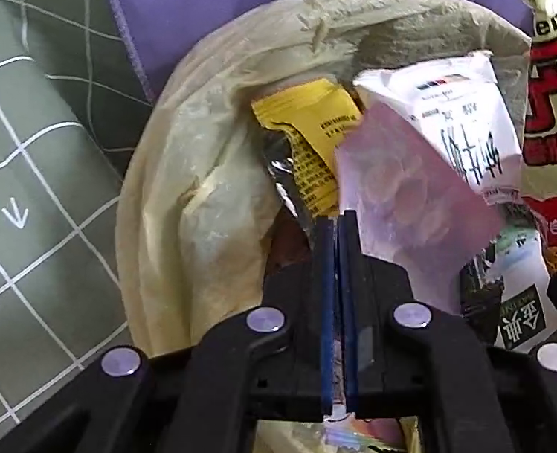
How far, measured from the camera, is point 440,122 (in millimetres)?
179

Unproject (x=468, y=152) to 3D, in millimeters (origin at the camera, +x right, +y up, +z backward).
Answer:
(82, 30, -184)

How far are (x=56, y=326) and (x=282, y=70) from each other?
0.520 feet

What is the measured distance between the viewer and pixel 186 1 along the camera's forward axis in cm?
19.3

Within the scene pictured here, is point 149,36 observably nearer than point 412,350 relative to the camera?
No

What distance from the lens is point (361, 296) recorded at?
0.092 m

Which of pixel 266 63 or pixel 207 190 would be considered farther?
pixel 266 63

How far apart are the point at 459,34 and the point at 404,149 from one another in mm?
88

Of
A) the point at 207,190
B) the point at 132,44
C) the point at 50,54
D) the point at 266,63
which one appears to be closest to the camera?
the point at 207,190

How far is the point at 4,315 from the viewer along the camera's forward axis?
18.9cm

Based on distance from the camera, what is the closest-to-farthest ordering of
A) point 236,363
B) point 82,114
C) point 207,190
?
point 236,363
point 207,190
point 82,114

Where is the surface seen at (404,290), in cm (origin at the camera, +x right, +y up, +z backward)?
(2.6, -1.4, -9.4)

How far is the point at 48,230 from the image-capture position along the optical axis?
201 mm

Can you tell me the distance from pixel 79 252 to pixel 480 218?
175mm

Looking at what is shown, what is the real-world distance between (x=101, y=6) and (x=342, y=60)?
0.413 ft

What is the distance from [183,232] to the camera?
14.3 cm

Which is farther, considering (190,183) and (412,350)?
(190,183)

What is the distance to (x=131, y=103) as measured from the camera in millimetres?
269

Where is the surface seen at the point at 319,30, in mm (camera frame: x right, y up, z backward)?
(16, 82, -179)

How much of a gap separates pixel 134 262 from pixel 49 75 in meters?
0.157

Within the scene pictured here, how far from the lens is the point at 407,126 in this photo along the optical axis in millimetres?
157

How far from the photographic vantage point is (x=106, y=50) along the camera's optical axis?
231 mm

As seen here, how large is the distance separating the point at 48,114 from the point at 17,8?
0.241ft
